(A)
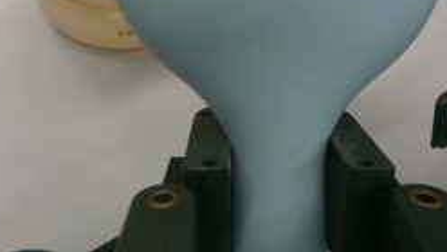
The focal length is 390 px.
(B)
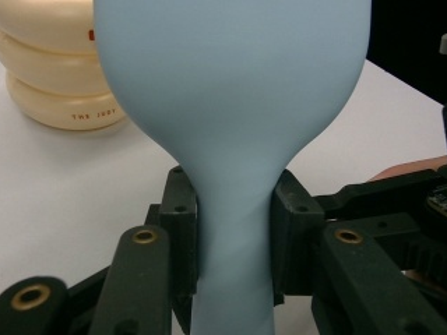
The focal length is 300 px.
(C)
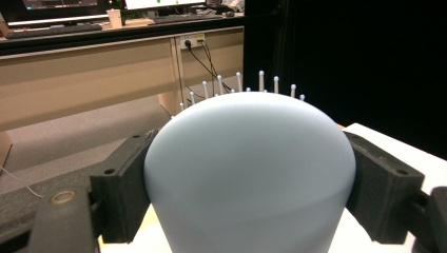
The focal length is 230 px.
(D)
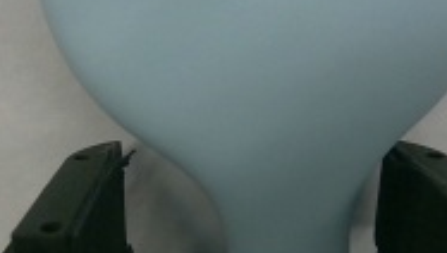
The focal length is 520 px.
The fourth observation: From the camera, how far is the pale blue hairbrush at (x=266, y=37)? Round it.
7 centimetres
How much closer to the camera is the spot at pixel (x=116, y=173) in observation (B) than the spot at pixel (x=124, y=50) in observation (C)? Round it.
114 centimetres
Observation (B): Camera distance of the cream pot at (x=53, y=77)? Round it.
19 centimetres
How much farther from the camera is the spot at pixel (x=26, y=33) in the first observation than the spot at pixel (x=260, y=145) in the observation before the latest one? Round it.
17 centimetres
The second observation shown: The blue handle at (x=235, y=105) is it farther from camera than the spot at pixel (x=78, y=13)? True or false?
false
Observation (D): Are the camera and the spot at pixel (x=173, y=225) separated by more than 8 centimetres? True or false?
true
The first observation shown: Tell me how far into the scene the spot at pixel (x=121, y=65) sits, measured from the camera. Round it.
24 centimetres
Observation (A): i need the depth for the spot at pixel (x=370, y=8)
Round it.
7 centimetres
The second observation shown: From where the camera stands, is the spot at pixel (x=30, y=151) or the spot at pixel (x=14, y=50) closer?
the spot at pixel (x=14, y=50)
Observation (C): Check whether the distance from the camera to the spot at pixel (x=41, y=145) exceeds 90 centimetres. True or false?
true
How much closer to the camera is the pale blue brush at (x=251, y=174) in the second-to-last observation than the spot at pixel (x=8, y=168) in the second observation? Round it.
12 centimetres
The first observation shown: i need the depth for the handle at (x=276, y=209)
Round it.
8 centimetres
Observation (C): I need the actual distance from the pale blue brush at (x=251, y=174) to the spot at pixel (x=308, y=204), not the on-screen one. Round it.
2 centimetres
